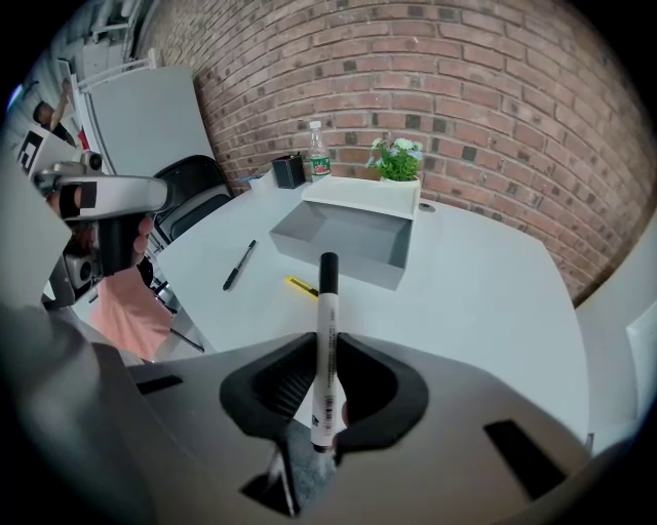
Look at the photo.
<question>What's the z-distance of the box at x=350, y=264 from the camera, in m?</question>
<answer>The camera is 0.23 m from the box at x=350, y=264.</answer>
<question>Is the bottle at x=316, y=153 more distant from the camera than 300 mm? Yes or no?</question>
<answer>yes</answer>
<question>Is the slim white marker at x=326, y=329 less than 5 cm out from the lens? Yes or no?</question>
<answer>no</answer>
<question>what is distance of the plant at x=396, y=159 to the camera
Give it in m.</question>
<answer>Estimated at 0.33 m.</answer>
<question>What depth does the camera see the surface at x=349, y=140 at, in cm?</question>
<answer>Maybe 45 cm.</answer>
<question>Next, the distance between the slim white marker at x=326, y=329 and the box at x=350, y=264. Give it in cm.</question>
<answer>It comes to 13 cm.</answer>
